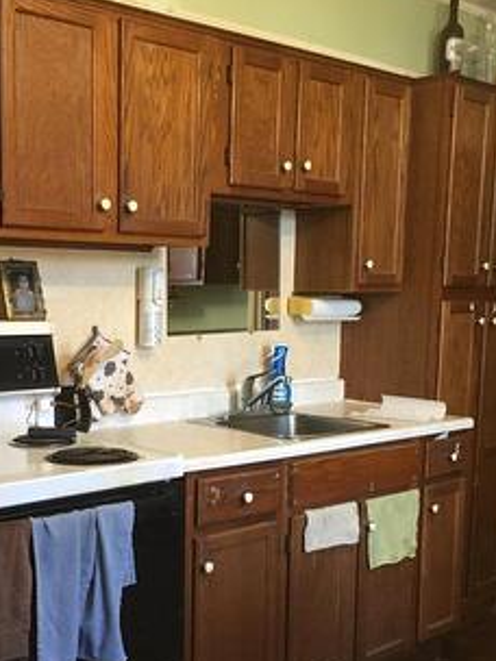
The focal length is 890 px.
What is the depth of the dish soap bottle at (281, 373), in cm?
330.5
